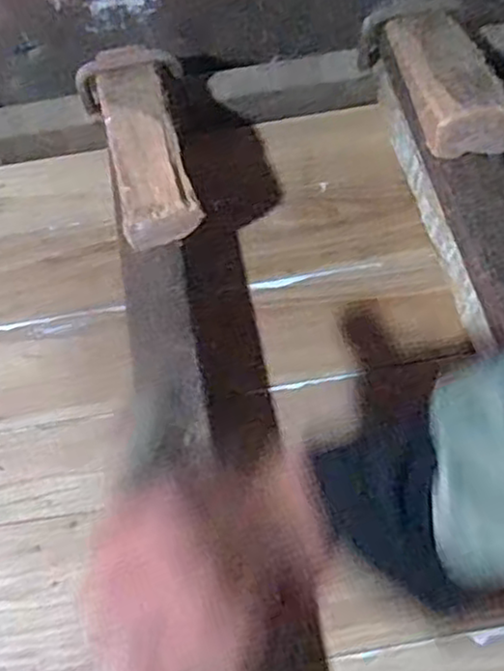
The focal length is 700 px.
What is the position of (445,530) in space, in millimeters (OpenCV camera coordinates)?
(82, 83, 310)

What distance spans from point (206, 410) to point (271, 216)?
27.1 cm

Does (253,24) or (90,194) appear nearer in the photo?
(90,194)

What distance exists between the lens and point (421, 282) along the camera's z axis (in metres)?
0.701

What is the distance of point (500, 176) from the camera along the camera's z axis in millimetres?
642

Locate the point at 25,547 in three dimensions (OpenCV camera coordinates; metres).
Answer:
(-0.194, 0.182, 0.601)

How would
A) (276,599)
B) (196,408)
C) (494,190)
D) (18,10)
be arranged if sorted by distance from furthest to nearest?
(18,10), (494,190), (196,408), (276,599)

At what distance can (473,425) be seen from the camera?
0.308 metres

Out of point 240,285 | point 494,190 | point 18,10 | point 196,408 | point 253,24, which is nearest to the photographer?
point 196,408

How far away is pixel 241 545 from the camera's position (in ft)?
1.040

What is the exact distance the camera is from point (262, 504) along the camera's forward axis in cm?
32.9

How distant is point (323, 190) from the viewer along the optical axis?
764 mm

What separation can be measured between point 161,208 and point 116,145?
10.4 centimetres

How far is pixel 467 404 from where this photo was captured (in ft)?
1.036

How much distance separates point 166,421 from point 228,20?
54.0cm

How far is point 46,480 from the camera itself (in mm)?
622

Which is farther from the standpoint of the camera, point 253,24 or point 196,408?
point 253,24

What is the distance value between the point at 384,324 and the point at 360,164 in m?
0.194

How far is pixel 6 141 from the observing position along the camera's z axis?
77.2cm

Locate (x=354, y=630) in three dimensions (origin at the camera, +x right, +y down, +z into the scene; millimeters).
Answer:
(81, 234, 576)

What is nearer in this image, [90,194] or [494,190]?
[494,190]

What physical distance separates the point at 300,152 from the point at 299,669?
511mm

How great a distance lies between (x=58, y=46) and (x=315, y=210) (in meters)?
0.377
